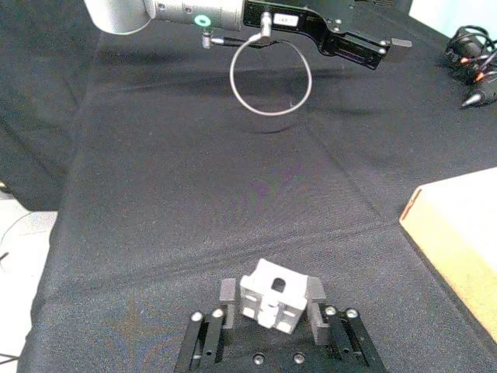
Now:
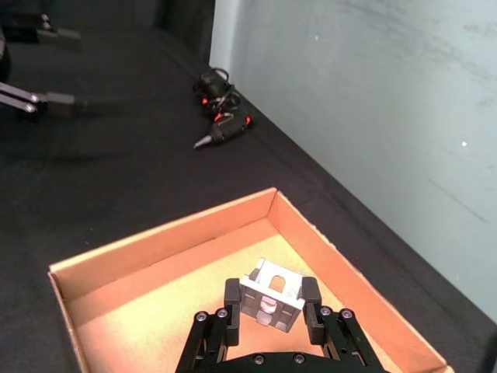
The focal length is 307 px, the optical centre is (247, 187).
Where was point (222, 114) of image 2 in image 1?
[486, 73]
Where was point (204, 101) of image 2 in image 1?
[464, 60]
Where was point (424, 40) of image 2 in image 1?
out of view
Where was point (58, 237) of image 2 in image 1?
[374, 173]
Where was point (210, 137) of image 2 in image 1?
[479, 95]
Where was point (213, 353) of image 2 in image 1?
on the gripper
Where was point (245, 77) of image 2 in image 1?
hidden
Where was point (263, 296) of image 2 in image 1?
moved
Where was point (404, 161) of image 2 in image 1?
out of view
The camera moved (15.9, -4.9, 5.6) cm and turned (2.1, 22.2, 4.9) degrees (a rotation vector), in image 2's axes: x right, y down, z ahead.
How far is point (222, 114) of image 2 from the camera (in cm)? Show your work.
Match in image 1: (486, 73)
Lens distortion: small
Without the rotation = (486, 73) rotated by (-2.1, -22.2, -4.9) degrees = (324, 93)
Disparity in x = 324 − 222 = 102 px
Pixels from centre = 324 − 247 = 77 px
Depth = (focal length × move right − pixels from centre × move ahead) ÷ disparity = (307 × 15.9 − 77 × 5.6) ÷ 102 = (4881.3 − 431.2) ÷ 102 = 4450.1 ÷ 102 = 43.6 cm
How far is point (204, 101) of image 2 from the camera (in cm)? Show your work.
Match in image 1: (464, 60)
Lens distortion: small
Without the rotation = (464, 60) rotated by (-2.1, -22.2, -4.9) degrees = (308, 81)
Disparity in x = 308 − 204 = 104 px
Pixels from centre = 308 − 247 = 61 px
Depth = (focal length × move right − pixels from centre × move ahead) ÷ disparity = (307 × 15.9 − 61 × 5.6) ÷ 104 = (4881.3 − 341.6) ÷ 104 = 4539.7 ÷ 104 = 43.7 cm
